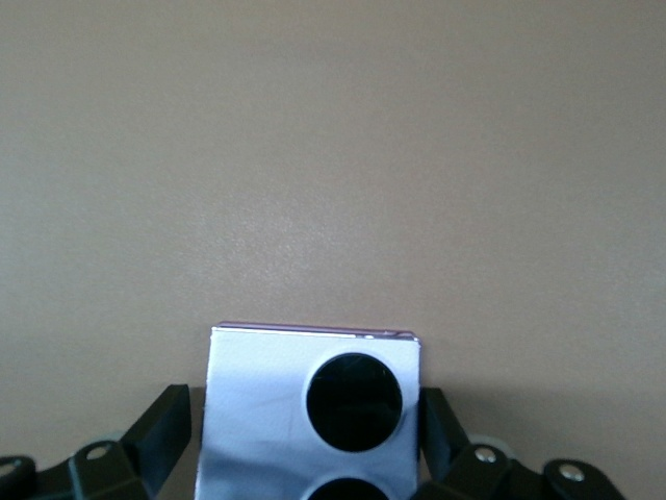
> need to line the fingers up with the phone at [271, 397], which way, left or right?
left
